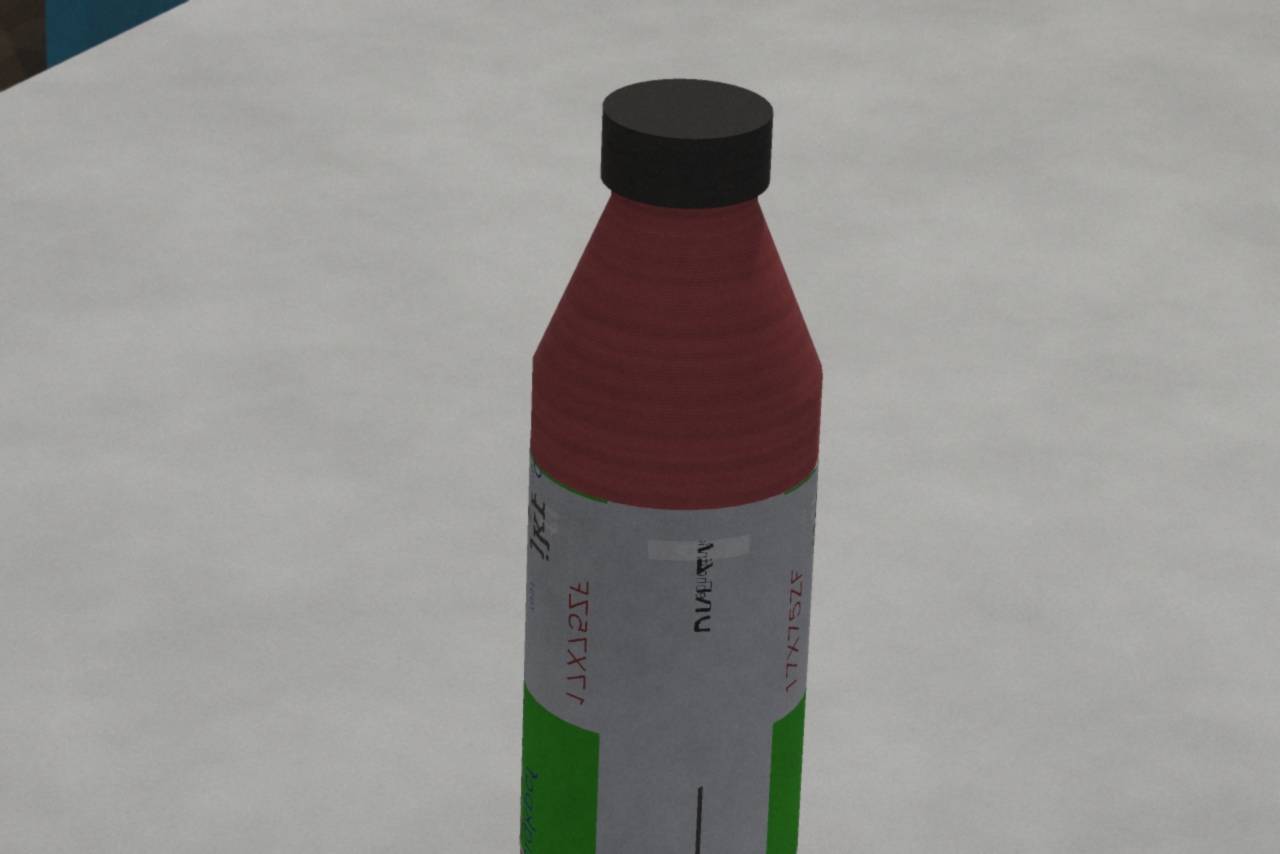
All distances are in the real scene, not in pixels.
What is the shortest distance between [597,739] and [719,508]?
0.170ft

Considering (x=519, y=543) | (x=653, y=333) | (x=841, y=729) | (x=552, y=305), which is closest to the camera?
(x=653, y=333)

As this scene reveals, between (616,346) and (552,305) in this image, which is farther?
(552,305)

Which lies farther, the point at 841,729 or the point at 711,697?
the point at 841,729

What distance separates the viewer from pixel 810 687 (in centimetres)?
95.0

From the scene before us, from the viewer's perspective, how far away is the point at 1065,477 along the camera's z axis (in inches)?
41.30

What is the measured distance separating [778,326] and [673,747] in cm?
8.0

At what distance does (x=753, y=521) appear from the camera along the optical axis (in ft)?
2.647

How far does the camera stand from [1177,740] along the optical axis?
0.934 metres

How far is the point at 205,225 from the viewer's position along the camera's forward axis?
1.171 metres

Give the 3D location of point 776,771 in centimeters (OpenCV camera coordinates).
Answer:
(2.5, 6.3, 83.5)

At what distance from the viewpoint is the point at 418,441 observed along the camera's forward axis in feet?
3.462

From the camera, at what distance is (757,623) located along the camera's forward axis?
81.6cm

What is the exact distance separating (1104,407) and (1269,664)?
13.3cm

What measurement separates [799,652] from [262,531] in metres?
0.212

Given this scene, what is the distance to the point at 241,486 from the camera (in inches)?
40.54

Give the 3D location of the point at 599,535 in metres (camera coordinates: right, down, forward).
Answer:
(-0.007, 0.019, 0.807)

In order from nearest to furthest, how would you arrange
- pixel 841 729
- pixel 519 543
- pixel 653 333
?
pixel 653 333
pixel 841 729
pixel 519 543

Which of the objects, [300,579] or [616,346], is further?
[300,579]

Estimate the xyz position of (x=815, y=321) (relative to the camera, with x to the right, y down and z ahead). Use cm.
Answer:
(4.3, -2.6, 112.7)

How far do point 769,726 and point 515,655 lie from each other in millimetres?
140

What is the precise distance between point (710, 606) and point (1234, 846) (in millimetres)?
144

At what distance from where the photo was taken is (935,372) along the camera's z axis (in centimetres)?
110.1
